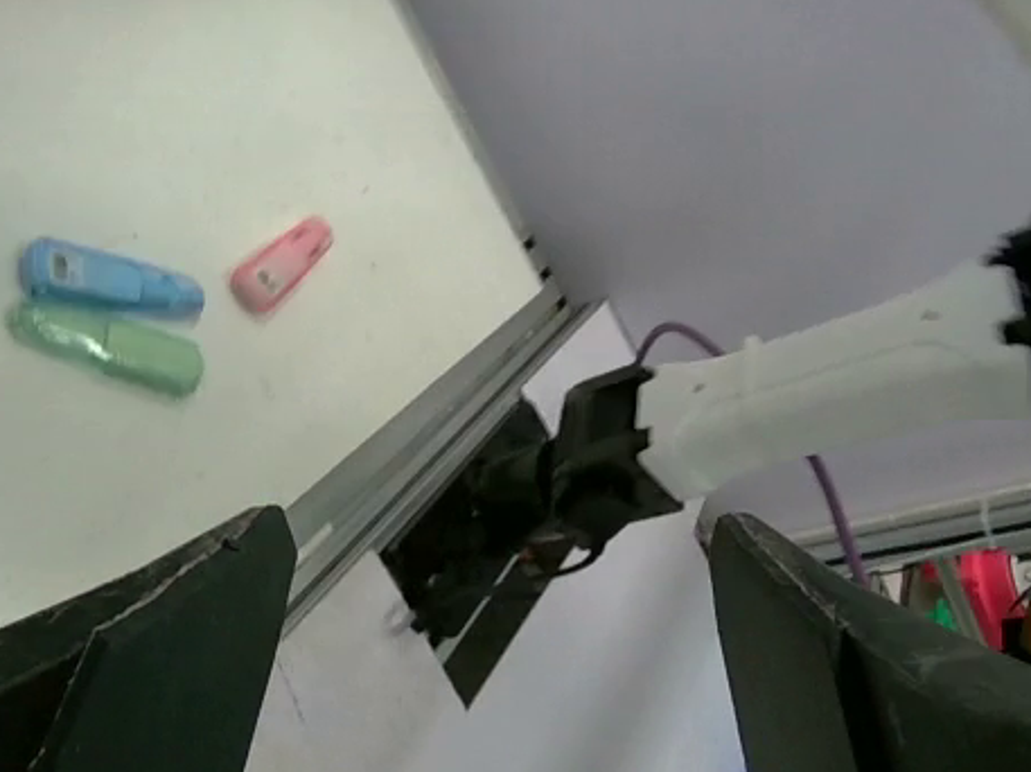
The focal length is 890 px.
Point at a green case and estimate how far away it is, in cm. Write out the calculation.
Pixel: (136, 353)
Opposite edges: (11, 310), (202, 374)
Span in pixels = sqrt((202 - 11)^2 + (374 - 310)^2) = 201 px
True span ≈ 8.5 cm
Depth = focal length * true span / span in pixels = 890 * 8.5 / 201 = 37.6 cm
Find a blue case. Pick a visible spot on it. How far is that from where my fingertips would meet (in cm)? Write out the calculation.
Where the fingertips would meet: at (497, 528), depth ≈ 14.9 cm
Blue case: at (62, 272), depth ≈ 38.3 cm
Ahead = object depth - fingertip depth = 38.3 - 14.9 = 23.4 cm
Right of the fingertips ≈ -19.8 cm
Down from the fingertips ≈ -8.5 cm
Straight-line distance = sqrt(ahead^2 + right^2 + down^2) = sqrt(23.4^2 + (-19.8)^2 + (-8.5)^2) = 31.8 cm
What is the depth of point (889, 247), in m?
0.694
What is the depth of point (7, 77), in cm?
40.0
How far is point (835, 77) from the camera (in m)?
0.648
